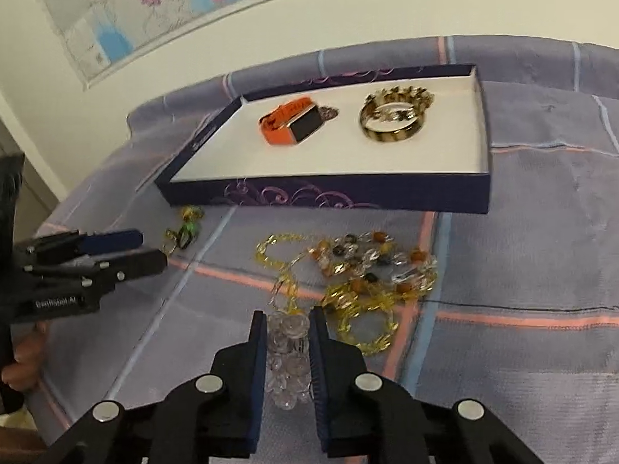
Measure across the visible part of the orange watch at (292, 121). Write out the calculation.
Physical size ~ 6.2 cm
Edge pixels: (265, 139), (318, 106)
Size in pixels = sqrt((318 - 265)**2 + (139 - 106)**2) = 62 px
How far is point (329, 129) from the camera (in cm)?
32.0
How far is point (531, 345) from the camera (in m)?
0.12
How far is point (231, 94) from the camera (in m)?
0.50
